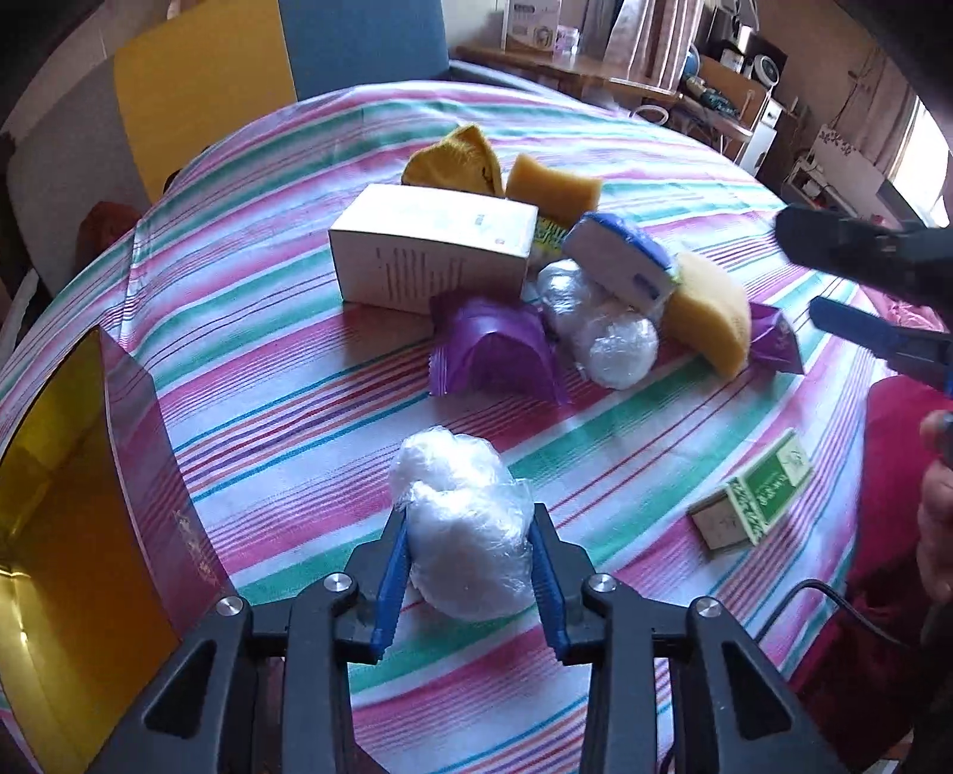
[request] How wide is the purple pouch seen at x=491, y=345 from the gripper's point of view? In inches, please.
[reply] 2.0 inches
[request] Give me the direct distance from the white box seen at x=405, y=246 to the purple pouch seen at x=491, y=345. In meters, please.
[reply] 0.063 meters
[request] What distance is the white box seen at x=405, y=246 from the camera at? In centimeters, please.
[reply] 15.4 centimeters
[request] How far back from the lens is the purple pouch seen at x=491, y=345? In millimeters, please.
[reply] 148 millimeters
